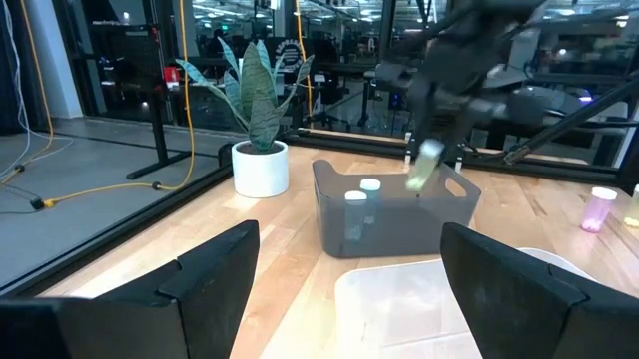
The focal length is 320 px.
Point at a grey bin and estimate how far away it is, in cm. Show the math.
Position in the image: (402, 233)
Opposite edges: (318, 208), (474, 208)
Span in pixels = 474 - 318 = 156 px
True span ≈ 18.3 cm
Depth = focal length · true span / span in pixels = 320 · 18.3 / 156 = 37.5 cm
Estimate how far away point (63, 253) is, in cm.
36.1
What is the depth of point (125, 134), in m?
3.55
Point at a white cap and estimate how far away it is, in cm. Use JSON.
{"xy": [369, 184], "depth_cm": 44.4}
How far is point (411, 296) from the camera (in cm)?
28.5
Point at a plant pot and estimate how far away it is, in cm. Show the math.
Position in the image: (261, 170)
Opposite edges: (233, 169), (288, 169)
Span in pixels = 288 - 233 = 55 px
True span ≈ 9.4 cm
Depth = focal length · true span / span in pixels = 320 · 9.4 / 55 = 54.7 cm
